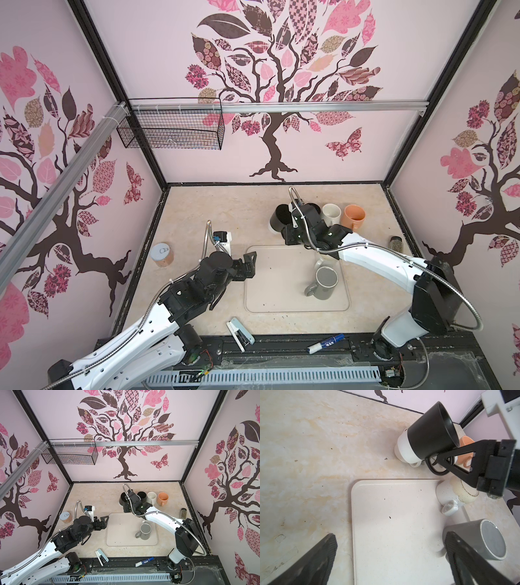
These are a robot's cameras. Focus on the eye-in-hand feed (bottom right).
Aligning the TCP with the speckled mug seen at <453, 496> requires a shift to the right.
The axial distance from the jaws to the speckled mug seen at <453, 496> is 22.5 centimeters.
